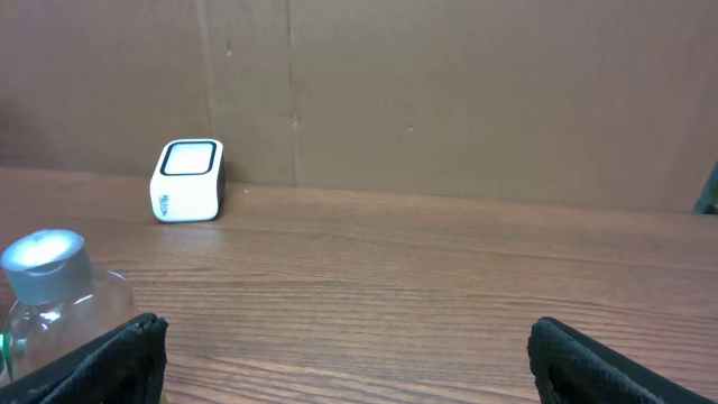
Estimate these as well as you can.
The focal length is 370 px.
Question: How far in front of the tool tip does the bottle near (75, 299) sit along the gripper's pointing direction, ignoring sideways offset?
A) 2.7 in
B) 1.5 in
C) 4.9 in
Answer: A

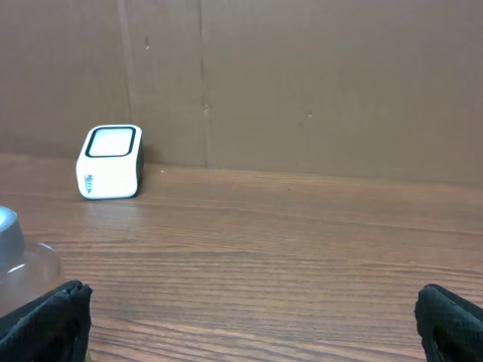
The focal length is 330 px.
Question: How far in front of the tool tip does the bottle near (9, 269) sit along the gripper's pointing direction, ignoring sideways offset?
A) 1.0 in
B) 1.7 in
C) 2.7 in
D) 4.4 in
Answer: C

